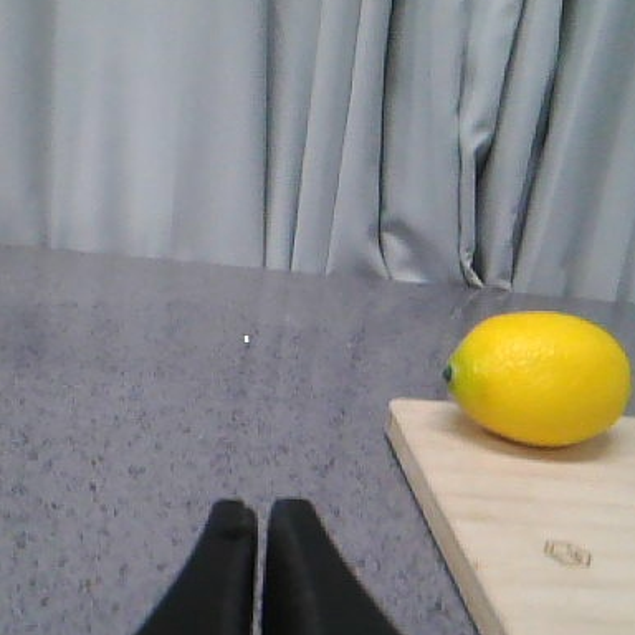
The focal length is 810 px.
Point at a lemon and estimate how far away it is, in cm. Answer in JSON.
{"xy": [539, 376], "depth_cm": 36.4}
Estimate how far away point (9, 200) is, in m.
0.725
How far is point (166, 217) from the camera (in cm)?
73.5
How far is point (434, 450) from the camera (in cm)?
37.8
